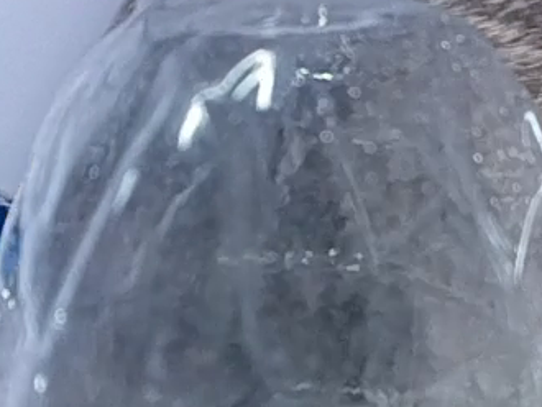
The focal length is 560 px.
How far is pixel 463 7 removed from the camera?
0.39m

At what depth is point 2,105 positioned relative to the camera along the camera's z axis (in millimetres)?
638

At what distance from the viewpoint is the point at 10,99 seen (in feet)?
2.12

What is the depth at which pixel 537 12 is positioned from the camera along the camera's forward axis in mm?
350

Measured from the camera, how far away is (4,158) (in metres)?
0.63

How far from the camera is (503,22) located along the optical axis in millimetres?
361

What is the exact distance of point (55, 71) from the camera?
70.8 cm

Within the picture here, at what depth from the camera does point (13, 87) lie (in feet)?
2.15
